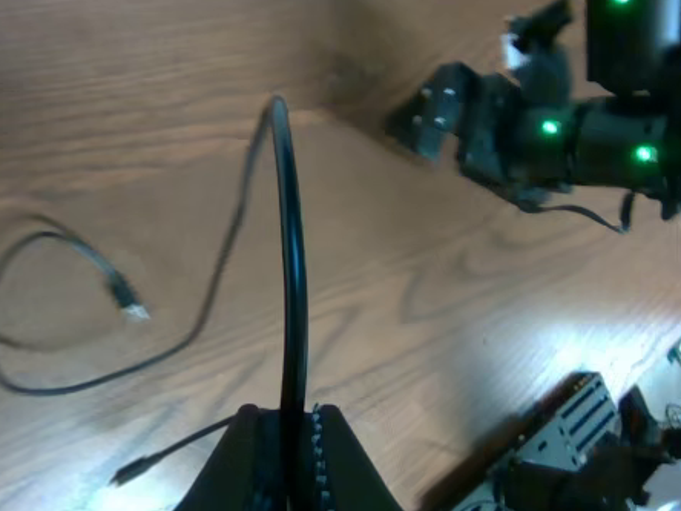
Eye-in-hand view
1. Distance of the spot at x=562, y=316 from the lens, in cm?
Roughly 64.6 centimeters.
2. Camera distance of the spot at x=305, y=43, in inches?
Roughly 20.4 inches.
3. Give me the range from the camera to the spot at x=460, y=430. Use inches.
Roughly 20.7 inches.
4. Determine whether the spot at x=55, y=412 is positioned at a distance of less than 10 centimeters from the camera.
No.
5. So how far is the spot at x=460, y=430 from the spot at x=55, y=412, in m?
Roughly 0.383 meters.
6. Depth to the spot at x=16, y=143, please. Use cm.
Roughly 35.2 centimeters.
